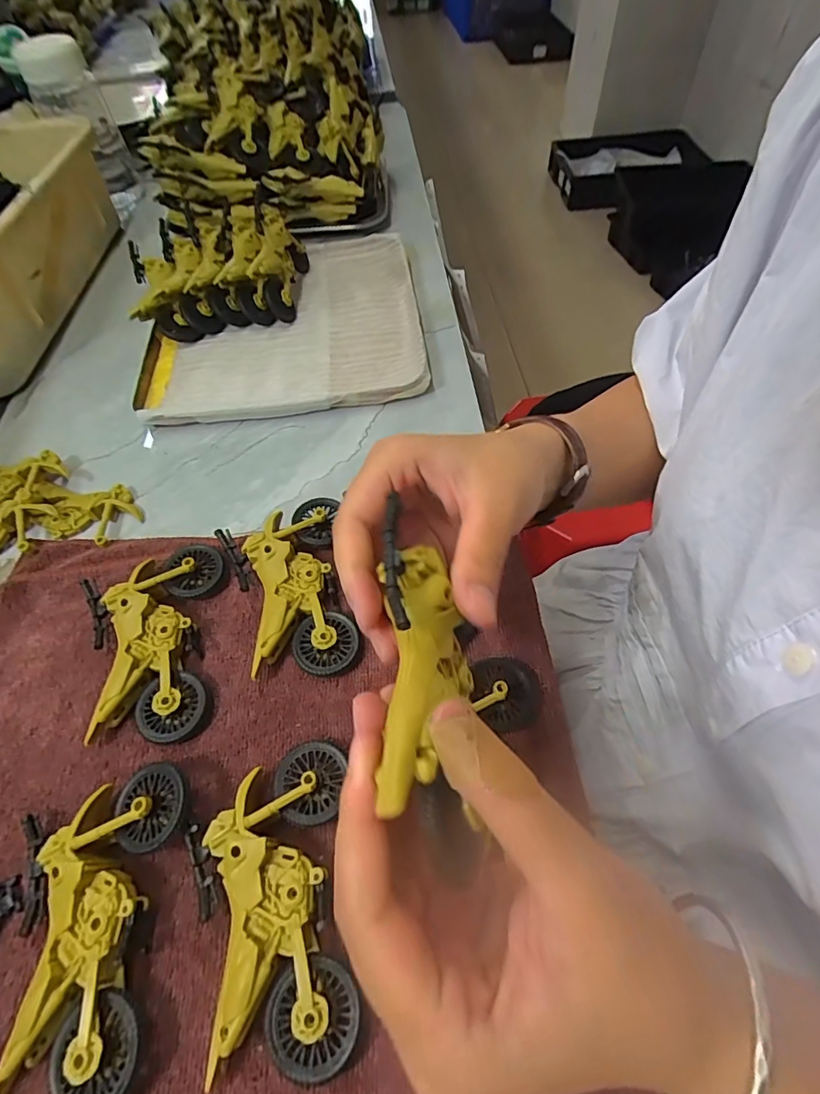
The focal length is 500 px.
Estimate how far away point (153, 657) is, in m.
0.277
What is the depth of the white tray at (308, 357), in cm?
46.3
